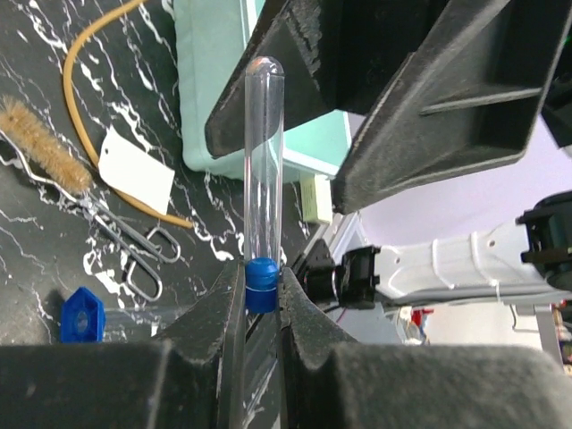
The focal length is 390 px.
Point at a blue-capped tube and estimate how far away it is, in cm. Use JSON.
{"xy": [264, 73], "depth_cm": 11.5}
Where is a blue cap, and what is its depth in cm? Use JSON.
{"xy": [261, 268], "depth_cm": 12.9}
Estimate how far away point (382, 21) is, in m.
0.157
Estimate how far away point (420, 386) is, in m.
0.032
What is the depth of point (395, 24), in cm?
15.5
